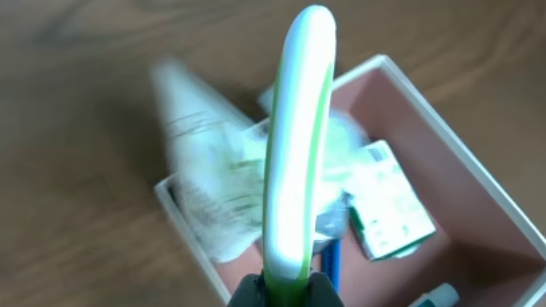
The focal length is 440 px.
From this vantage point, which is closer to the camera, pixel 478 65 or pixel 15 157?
pixel 15 157

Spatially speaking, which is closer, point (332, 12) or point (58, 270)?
point (58, 270)

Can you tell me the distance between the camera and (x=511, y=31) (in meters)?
0.480

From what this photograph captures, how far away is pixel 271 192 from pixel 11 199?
1.074ft

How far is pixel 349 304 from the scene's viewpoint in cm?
34.1

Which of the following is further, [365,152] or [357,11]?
[357,11]

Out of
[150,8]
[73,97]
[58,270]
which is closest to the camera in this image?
[58,270]

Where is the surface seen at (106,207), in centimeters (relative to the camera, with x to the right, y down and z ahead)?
(-13.2, 4.3, 34.8)

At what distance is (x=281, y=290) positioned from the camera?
87 millimetres

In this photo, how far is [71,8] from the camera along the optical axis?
414mm

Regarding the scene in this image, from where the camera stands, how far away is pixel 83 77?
389 mm

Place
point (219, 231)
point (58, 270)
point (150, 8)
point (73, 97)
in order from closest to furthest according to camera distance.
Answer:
1. point (219, 231)
2. point (58, 270)
3. point (73, 97)
4. point (150, 8)

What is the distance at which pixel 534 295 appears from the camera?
0.271 meters

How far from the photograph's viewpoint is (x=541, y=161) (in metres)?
0.419

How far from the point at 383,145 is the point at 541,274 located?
14.5 centimetres

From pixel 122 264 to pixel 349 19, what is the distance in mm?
322

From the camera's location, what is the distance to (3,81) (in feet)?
1.237

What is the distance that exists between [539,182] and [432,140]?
0.542 ft

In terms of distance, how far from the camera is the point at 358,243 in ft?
1.170

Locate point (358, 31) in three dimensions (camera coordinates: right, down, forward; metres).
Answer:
(0.090, -0.127, 0.450)

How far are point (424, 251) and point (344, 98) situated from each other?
0.472ft

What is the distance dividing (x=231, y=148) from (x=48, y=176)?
0.830 ft

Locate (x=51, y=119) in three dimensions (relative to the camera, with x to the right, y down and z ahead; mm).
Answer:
(-188, -29, 369)
